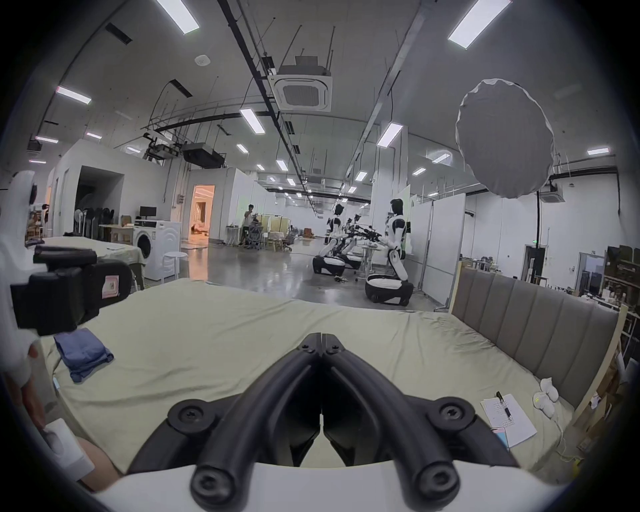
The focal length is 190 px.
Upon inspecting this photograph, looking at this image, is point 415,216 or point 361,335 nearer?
point 361,335

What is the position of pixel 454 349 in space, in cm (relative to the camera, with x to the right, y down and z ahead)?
(60.9, 42.2, 65.0)

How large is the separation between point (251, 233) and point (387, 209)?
4979mm

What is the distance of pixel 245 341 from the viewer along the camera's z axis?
620 millimetres

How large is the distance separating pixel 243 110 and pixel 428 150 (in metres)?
6.980

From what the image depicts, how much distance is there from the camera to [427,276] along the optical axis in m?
3.169

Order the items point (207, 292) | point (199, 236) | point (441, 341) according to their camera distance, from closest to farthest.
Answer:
1. point (441, 341)
2. point (207, 292)
3. point (199, 236)

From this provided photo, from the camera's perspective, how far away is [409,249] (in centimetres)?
353.0

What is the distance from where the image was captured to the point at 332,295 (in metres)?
2.859

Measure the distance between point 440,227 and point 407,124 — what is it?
16.603 feet

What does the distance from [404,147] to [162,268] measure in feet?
24.849

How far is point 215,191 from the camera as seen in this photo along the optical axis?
21.965ft

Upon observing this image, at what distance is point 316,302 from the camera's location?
2.519 m

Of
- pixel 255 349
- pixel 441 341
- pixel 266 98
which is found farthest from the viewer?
pixel 266 98

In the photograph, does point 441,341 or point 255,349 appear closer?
point 255,349

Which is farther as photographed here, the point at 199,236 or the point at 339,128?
the point at 199,236

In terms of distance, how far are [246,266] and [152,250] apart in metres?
2.313

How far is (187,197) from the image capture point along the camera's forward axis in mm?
6664

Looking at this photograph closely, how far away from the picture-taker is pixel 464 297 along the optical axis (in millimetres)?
989

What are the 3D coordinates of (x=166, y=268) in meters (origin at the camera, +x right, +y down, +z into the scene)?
(-2.260, 0.182, 2.210)

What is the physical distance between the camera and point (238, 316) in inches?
31.42

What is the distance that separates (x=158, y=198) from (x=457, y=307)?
9.061m

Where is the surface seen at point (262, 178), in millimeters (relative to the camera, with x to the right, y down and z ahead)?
(-2785, -3795, 8523)
